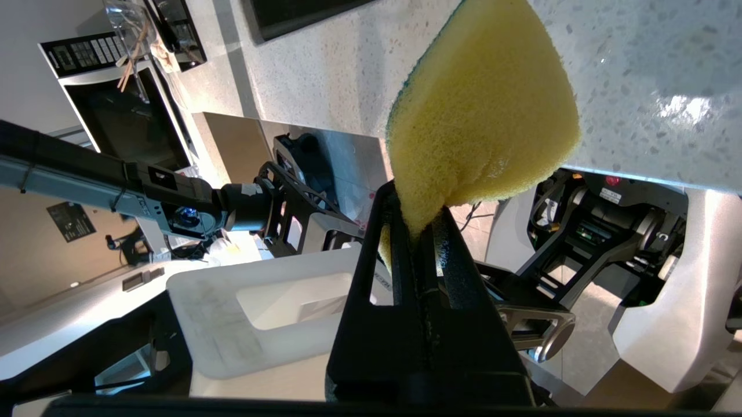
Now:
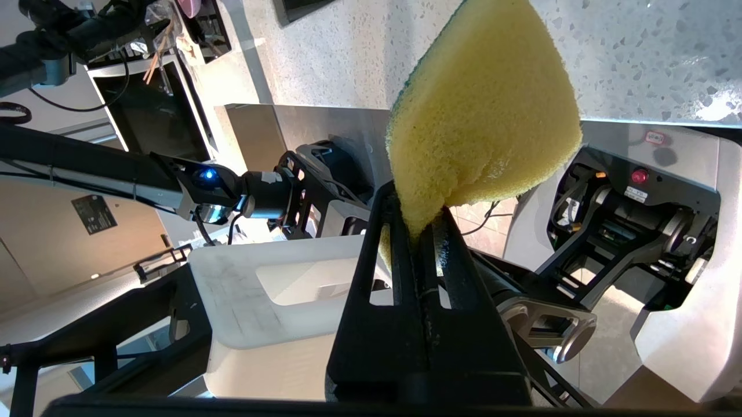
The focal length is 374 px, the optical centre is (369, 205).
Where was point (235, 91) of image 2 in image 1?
[213, 101]
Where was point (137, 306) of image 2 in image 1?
[114, 336]
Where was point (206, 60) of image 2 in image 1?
[182, 67]
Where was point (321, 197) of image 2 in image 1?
[302, 210]
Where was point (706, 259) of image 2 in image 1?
[677, 256]
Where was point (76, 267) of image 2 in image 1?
[54, 276]
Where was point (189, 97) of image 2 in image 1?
[166, 104]
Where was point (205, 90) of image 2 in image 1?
[183, 97]
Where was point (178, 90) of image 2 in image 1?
[154, 96]
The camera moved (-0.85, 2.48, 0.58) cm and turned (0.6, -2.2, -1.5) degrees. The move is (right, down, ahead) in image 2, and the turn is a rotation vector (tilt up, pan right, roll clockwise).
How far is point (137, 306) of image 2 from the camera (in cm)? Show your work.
Match in image 1: (114, 336)
Lens distortion: small
With the camera's turn undone = (114, 336) rotated by (-0.6, 2.2, 1.5) degrees = (130, 331)
Parallax in y = 331 - 306 = 25 px
Pixels from centre = 331 - 205 = 126 px
Depth = (focal length × move down - pixels from centre × move ahead) / parallax = (374 × 2.48 - 126 × 0.58) / 25 = (927.52 - 73.08) / 25 = 854.44 / 25 = 34.2 cm
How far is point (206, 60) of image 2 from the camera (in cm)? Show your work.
Match in image 1: (182, 67)
Lens distortion: small
With the camera's turn undone = (182, 67) rotated by (-0.6, 2.2, 1.5) degrees = (204, 69)
Parallax in y = 69 - 60 = 9 px, too small to triangulate
Estimated depth ≈ 102.8 cm
